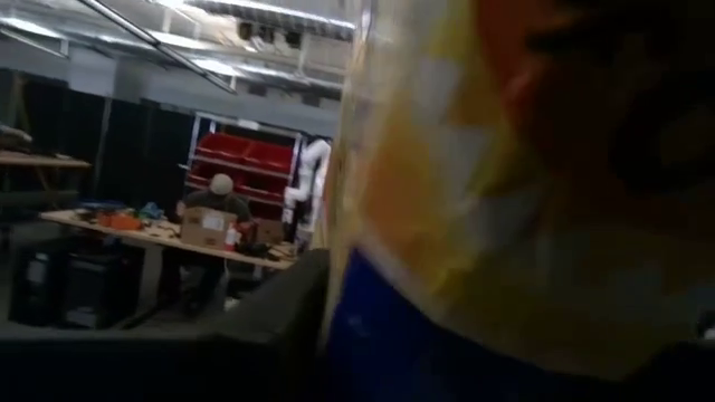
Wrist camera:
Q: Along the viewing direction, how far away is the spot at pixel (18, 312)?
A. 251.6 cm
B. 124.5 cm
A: A
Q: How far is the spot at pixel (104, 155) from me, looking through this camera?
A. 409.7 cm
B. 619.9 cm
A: A
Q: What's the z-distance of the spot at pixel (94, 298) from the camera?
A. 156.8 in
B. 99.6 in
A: B
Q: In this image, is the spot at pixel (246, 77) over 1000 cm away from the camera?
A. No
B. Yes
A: A
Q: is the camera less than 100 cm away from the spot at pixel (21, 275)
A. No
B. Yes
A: A
